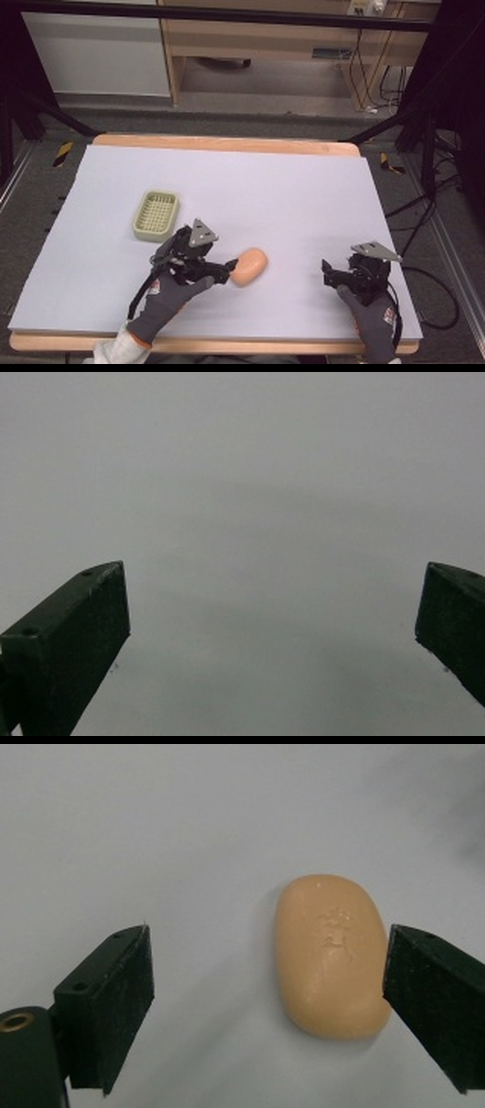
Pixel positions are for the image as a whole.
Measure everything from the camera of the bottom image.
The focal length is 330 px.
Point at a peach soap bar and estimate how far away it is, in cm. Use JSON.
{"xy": [328, 954], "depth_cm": 15.4}
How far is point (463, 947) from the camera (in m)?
0.188
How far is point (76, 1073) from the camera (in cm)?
6.9
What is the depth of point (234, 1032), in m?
0.157
